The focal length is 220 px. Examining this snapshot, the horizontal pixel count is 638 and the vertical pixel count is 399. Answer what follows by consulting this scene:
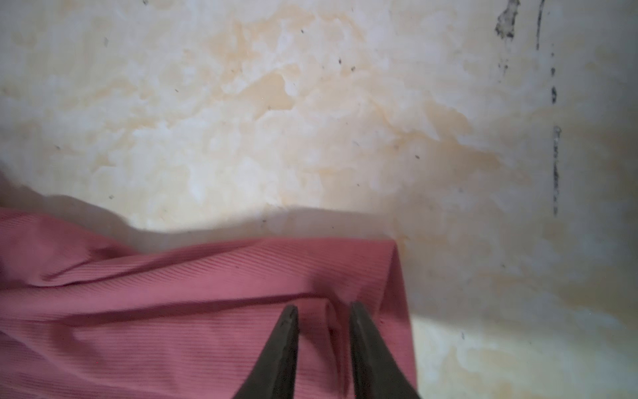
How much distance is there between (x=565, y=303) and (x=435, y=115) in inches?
4.20

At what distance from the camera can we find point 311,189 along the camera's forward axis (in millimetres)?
141

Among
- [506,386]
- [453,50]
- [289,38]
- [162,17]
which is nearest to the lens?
[506,386]

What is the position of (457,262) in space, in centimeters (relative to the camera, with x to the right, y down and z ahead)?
(7.3, 3.2, 11.9)

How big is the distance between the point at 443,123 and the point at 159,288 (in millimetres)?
189

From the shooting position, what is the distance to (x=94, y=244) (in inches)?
6.13

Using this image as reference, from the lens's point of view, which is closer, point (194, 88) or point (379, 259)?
point (379, 259)

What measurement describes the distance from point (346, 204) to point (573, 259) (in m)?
0.112

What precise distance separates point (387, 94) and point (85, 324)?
0.237 metres

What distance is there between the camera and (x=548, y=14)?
120 millimetres

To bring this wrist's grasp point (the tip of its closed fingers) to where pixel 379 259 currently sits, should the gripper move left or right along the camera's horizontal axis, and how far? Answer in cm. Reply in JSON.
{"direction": "right", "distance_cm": 3.0}

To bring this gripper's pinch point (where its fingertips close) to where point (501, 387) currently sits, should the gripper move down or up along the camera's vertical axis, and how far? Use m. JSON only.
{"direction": "down", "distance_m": 0.036}

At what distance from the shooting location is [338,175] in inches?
5.42

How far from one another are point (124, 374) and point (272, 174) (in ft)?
0.451

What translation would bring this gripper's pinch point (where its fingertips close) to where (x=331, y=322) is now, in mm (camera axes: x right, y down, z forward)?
(5, 8, 16)

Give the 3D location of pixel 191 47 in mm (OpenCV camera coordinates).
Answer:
(-100, -109, 174)

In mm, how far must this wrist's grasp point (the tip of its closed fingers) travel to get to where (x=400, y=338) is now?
50

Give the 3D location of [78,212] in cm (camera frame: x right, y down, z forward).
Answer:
(-19.9, 1.1, 18.3)

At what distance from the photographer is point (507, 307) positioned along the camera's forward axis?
11.2cm

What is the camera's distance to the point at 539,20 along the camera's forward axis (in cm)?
12.1

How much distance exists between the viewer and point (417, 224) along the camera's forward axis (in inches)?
4.92

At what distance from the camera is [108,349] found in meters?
0.133

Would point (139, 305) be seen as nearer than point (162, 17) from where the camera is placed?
Yes

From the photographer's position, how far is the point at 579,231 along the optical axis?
108mm

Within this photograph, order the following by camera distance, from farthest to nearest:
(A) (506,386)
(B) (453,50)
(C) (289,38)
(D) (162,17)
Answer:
1. (D) (162,17)
2. (C) (289,38)
3. (B) (453,50)
4. (A) (506,386)

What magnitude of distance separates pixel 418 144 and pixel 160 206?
0.182m
